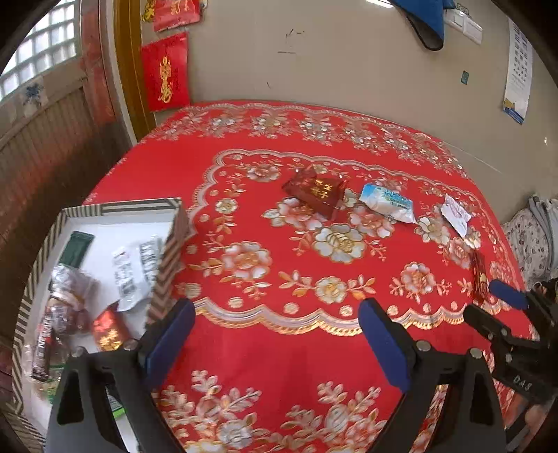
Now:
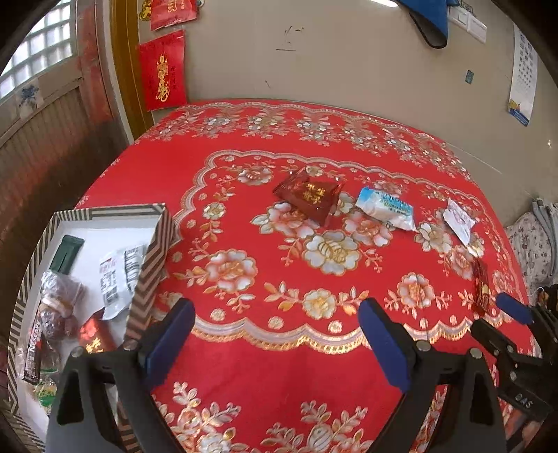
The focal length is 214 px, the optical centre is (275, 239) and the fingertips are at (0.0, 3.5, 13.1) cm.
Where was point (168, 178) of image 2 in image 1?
[178, 175]
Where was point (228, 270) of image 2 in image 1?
[243, 261]
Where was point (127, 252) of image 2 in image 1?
[143, 245]
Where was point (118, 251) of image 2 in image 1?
[132, 244]
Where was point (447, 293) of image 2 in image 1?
[447, 281]
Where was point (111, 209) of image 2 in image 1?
[124, 204]
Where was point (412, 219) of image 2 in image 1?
[412, 212]
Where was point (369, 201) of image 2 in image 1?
[371, 196]
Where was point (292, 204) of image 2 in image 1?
[300, 199]
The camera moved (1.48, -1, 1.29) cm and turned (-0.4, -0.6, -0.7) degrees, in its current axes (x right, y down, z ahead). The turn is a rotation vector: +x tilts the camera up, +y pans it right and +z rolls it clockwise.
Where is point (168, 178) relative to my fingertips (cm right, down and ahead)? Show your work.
Same point in image 1: (178, 175)
Lens distortion: too large to triangulate
Depth by eye ≈ 27.9 cm
Right of the camera ≈ -15.8 cm
Down from the camera ≈ -9.1 cm
Offset = (right, down, depth) − fingertips = (-15.8, -9.1, 27.9) − (0.0, 3.5, 13.1) = (-15.8, -12.6, 14.8) cm
Between the fingers? no
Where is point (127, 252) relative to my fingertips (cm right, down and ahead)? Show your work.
Same point in image 1: (143, 245)
Lens distortion: too large to triangulate
Depth by eye ≈ 17.9 cm
Right of the camera ≈ -15.0 cm
Down from the camera ≈ 1.3 cm
Offset = (right, down, depth) − fingertips = (-15.0, 1.3, 17.9) − (0.0, 3.5, 13.1) = (-15.0, -2.2, 4.8) cm
Between the fingers? no
